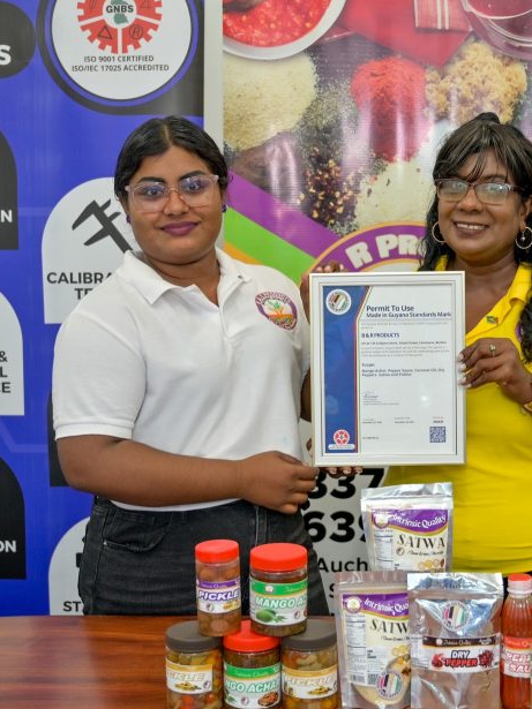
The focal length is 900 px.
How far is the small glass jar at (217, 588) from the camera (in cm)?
142.8
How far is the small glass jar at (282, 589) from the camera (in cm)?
141.8
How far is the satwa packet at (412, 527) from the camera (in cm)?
151.4
